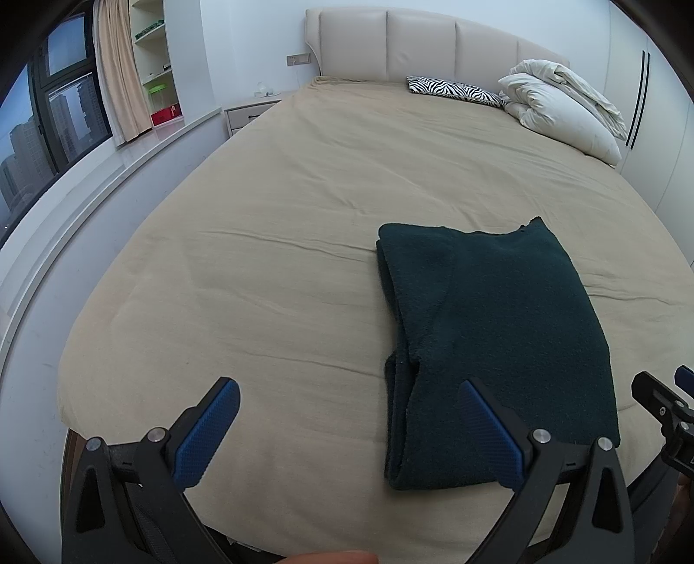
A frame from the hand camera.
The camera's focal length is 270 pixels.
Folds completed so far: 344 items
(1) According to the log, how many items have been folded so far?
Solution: So far, 344 items have been folded.
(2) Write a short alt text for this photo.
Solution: A robot gripper's view of a bedroom, with a dark folded cloth resting on a large bed.
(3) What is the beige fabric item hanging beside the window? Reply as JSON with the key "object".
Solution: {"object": "curtain"}
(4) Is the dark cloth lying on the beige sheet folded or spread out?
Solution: The dark cloth is folded.
(5) Straight-line distance, the spot near (498, 329) to the bed near (269, 242) in inches? Number only.
Solution: 10.0
(6) I need to know: is the spot at pixel (527, 403) nearer the camera than the bed near (269, 242) is? Return a boolean.
Solution: True
